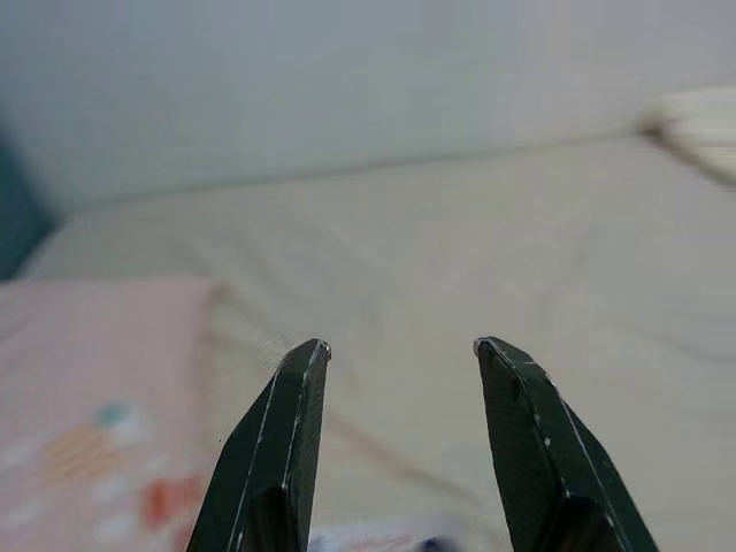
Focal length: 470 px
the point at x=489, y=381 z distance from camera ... 4.1 in
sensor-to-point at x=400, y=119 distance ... 35.2 in
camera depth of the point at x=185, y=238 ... 31.2 in
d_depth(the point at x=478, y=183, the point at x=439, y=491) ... 16.8 in
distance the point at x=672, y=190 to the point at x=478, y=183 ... 13.2 in
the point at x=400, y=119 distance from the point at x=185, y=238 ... 17.6 in
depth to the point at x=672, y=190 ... 32.5 in
